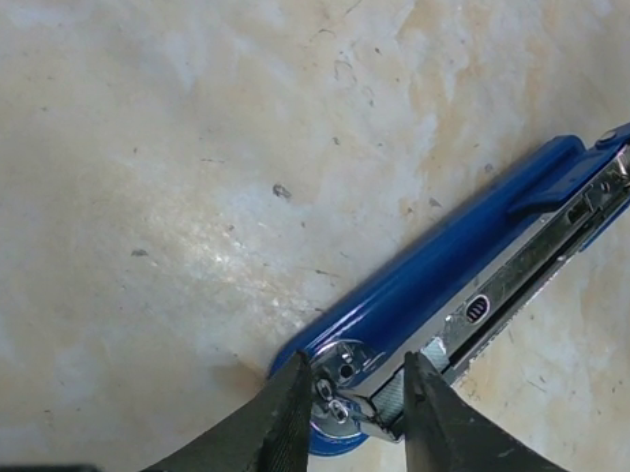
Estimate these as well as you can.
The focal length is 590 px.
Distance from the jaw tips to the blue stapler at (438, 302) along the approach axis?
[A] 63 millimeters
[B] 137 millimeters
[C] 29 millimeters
C

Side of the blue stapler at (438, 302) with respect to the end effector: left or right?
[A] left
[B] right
B

